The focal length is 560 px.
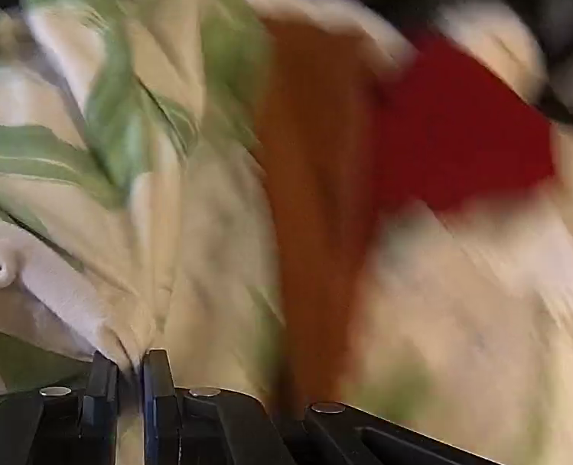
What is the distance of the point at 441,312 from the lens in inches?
9.33

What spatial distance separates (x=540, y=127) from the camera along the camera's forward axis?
0.282 m

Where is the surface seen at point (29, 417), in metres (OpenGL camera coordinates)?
(-0.037, -0.028, -0.078)

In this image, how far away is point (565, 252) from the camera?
10.34 inches

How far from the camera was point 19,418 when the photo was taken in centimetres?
7.7

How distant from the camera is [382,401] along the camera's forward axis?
21.3 centimetres

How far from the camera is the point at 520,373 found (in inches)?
9.27

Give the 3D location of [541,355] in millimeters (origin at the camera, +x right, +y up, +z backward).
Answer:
(117, -53, -238)

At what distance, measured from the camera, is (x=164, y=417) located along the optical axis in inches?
3.68

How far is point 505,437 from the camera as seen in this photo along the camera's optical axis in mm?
233
